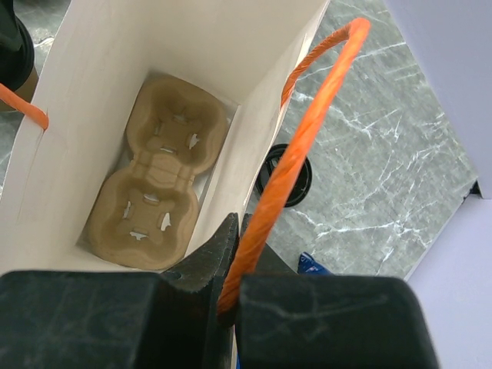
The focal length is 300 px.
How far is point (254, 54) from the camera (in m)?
0.244
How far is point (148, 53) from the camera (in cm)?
27.4
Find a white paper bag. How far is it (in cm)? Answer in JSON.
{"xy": [236, 49], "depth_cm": 24.8}
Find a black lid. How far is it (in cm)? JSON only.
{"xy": [303, 184], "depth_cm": 44.6}
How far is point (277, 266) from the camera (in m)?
0.083
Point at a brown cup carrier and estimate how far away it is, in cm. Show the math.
Location: (144, 215)
Endpoints: (125, 265), (193, 85)
Size in the image = sqrt((193 - 125)**2 + (265 - 85)**2) = 192 px
Physical size ~ 19.1 cm
Depth = focal length * physical size / size in the image = 300 * 19.1 / 192 = 29.8 cm
